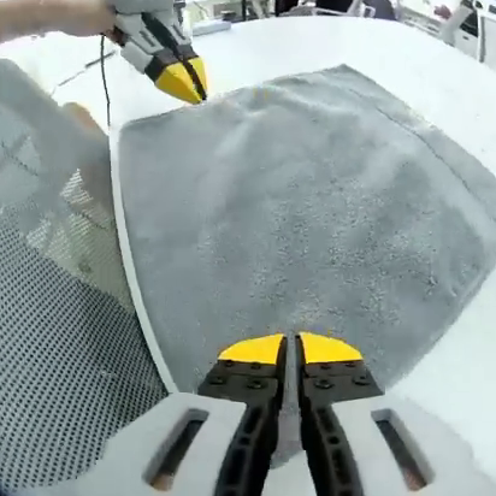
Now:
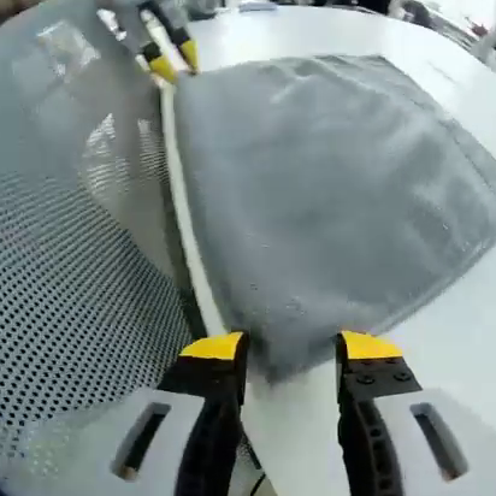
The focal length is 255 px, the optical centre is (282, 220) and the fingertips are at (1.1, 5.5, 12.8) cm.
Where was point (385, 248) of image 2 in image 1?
[370, 310]
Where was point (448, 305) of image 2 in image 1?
[453, 343]
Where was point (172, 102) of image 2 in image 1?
[117, 165]
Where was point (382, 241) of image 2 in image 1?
[365, 303]
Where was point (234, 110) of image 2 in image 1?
[179, 168]
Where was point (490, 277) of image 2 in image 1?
[492, 303]
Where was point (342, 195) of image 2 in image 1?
[314, 257]
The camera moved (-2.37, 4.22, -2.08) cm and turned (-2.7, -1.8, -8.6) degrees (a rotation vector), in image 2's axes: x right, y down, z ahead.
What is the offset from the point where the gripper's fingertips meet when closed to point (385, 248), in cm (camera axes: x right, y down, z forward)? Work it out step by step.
Same point in image 1: (370, 310)
Lens distortion: too large to triangulate
Depth by eye ≈ 17.4 cm
Right of the camera ≈ 7.5 cm
Down from the camera ≈ 2.0 cm
From the fingertips = (right, down, depth) - fingertips = (7.5, 2.0, 17.4) - (1.1, 5.5, 12.8) = (6.4, -3.5, 4.6) cm
Between the fingers? no
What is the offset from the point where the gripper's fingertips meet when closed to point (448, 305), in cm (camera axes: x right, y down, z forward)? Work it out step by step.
Same point in image 1: (453, 343)
Lens distortion: too large to triangulate
Depth by eye ≈ 15.8 cm
Right of the camera ≈ 12.7 cm
Down from the camera ≈ 6.5 cm
From the fingertips = (right, down, depth) - fingertips = (12.7, 6.5, 15.8) - (1.1, 5.5, 12.8) = (11.6, 1.0, 3.0) cm
Between the fingers? no
